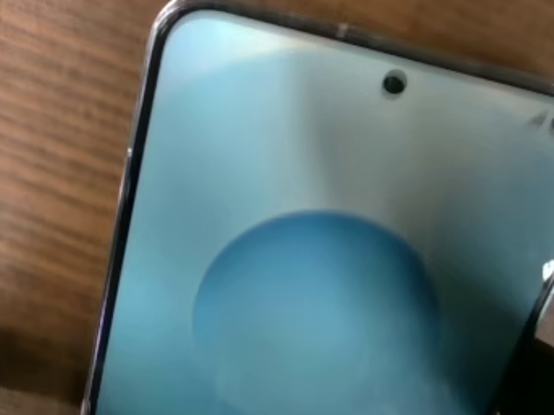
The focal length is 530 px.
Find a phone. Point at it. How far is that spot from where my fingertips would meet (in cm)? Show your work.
Where the fingertips would meet: at (247, 359), depth: about 9.5 cm
Phone: at (365, 180), depth: about 8.0 cm
Ahead = object depth - fingertip depth = 8.0 - 9.5 = -1.5 cm
Right of the fingertips: about 1.8 cm
Down from the fingertips: about -3.3 cm
Straight-line distance = sqrt(ahead^2 + right^2 + down^2) = sqrt((-1.5)^2 + 1.8^2 + (-3.3)^2) = 4.0 cm
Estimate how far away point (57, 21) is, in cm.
8.0
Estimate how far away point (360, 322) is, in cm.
8.6
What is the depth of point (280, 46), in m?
0.076
